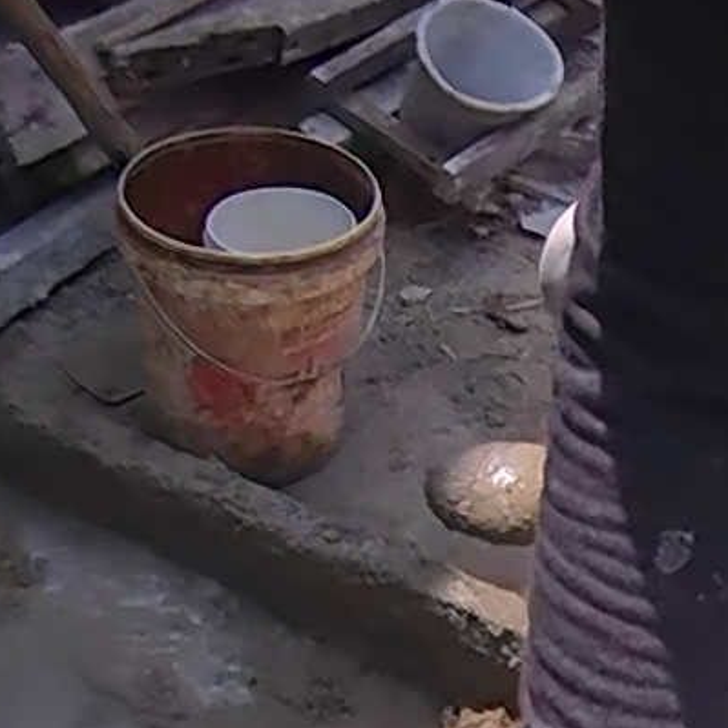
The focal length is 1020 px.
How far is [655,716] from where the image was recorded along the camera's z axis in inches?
12.42

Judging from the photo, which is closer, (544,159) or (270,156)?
(270,156)

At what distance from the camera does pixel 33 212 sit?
1.68 m

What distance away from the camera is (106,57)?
1.62m

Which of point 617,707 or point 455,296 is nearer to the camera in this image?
point 617,707

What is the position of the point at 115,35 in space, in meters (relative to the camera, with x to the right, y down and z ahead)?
(-0.403, -0.533, 1.657)

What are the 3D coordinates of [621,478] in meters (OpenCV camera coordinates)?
(0.079, 0.035, 0.314)

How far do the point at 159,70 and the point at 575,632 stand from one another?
1.51 m

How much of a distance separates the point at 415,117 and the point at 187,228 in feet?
2.49

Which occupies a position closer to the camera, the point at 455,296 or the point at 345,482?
the point at 345,482

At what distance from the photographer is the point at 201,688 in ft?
3.55

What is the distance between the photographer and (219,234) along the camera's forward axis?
1.17 m

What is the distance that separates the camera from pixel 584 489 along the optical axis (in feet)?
1.06

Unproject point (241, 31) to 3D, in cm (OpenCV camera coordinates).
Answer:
(-21.7, -58.8, 181.0)

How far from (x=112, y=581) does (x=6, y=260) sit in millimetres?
607

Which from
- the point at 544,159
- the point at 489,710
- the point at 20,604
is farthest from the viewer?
the point at 544,159

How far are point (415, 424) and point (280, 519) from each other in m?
0.39

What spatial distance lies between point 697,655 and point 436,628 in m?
0.82

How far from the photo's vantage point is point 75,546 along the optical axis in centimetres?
120.5

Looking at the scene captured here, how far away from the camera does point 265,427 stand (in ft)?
3.98

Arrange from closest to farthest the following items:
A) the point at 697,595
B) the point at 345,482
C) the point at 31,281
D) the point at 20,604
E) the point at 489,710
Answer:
the point at 697,595 → the point at 489,710 → the point at 20,604 → the point at 345,482 → the point at 31,281

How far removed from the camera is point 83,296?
1.61 m

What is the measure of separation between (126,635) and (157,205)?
505mm
